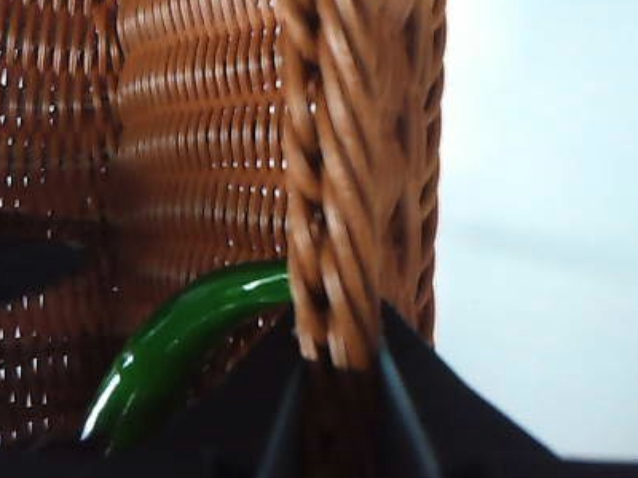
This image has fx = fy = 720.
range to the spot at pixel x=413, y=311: 5.5 in
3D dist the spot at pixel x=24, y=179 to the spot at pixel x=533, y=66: 9.4 in
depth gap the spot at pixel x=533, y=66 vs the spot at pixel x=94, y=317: 3.6 in
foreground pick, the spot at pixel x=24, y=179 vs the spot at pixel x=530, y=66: The spot at pixel x=24, y=179
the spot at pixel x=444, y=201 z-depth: 14.3 in
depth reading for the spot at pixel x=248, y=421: 3.5 in
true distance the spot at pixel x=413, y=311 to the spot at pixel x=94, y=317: 6.0 in
